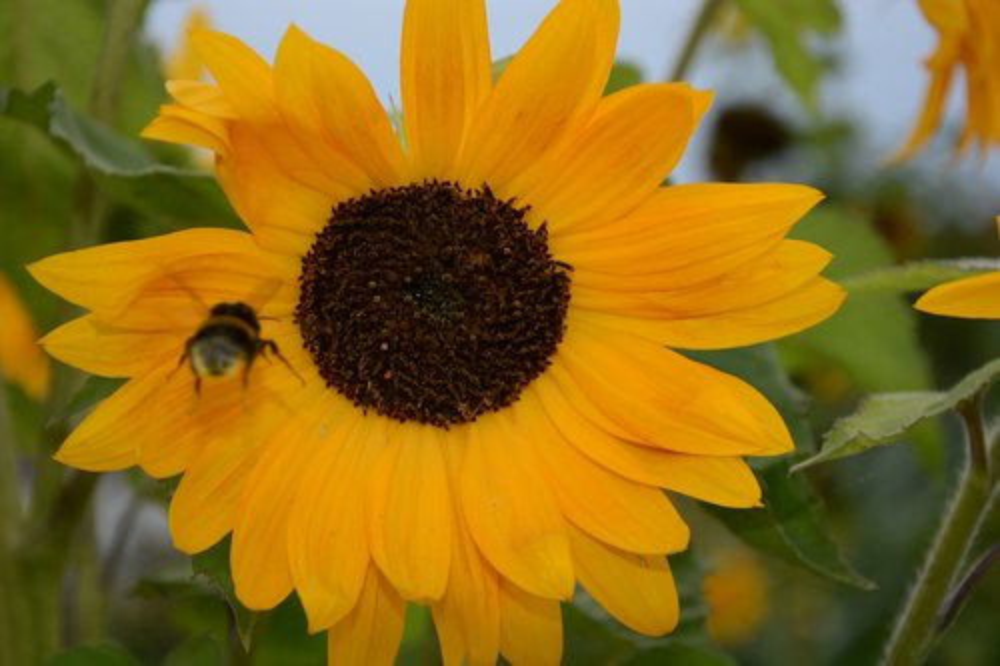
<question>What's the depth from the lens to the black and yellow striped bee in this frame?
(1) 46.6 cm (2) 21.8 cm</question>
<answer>(1)</answer>
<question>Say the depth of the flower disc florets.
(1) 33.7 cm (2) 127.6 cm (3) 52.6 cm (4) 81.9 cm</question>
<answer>(3)</answer>
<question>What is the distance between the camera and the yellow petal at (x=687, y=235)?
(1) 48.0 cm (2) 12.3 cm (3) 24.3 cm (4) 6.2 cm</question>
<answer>(1)</answer>
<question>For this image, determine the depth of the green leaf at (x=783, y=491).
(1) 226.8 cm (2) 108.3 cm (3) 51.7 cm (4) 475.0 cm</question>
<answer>(3)</answer>
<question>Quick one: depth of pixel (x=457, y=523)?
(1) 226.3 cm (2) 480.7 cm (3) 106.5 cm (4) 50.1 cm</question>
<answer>(4)</answer>
